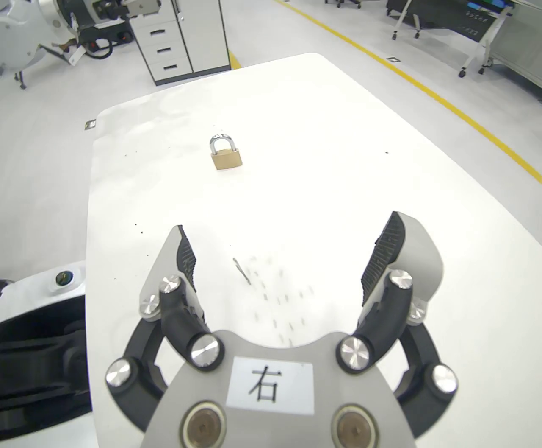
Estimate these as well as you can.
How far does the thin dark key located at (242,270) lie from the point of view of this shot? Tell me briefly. Somewhere near 249 millimeters.
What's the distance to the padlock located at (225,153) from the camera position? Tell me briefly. The depth is 327 millimeters.
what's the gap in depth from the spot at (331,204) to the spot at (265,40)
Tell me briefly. The spot at (265,40) is 2227 millimeters farther back.
